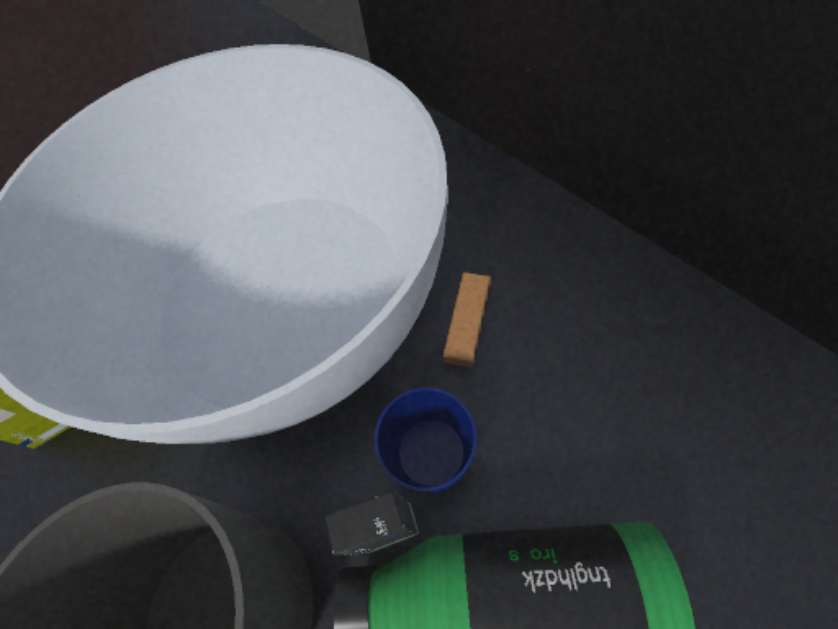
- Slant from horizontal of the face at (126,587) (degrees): 86
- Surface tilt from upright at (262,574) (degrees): 4
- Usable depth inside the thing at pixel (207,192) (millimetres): 91
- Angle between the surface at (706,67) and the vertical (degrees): 0
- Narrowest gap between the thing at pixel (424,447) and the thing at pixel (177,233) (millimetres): 15
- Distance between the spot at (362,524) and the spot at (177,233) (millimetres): 237
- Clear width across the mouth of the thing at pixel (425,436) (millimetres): 43
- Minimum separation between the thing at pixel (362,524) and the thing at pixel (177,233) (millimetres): 39
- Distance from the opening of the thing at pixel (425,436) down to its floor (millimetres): 34
